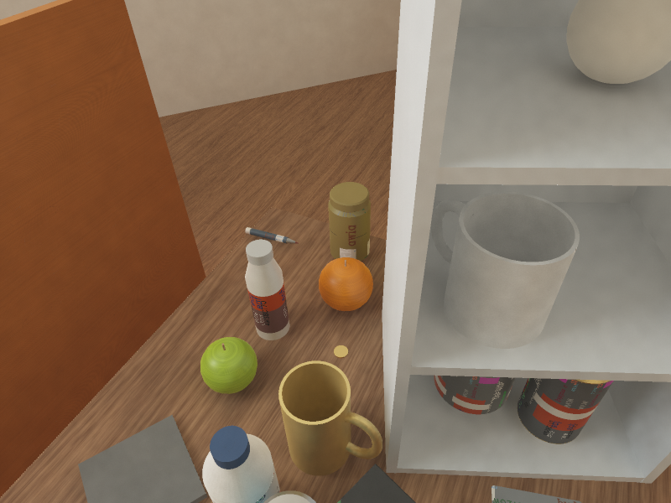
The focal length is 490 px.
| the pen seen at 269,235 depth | 76.9 centimetres |
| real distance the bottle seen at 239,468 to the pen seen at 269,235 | 43.0 centimetres |
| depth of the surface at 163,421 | 54.0 centimetres |
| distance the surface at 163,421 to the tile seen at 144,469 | 5.4 centimetres |
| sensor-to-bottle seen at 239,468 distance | 38.8 centimetres |
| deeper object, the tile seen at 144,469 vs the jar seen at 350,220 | the jar |
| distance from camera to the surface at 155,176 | 87.4 centimetres |
